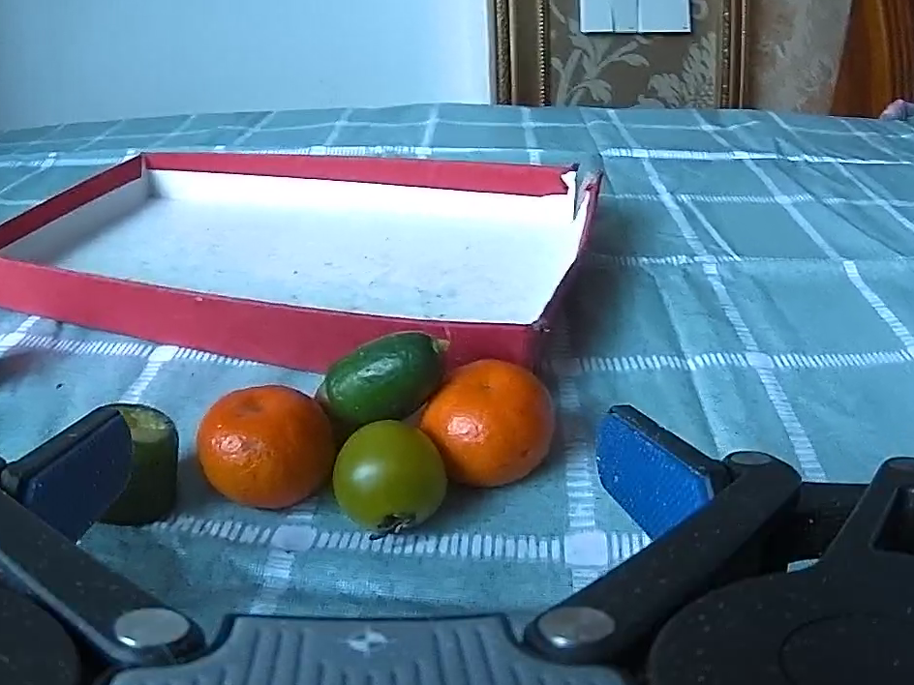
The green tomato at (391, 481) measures 3.5 centimeters across.
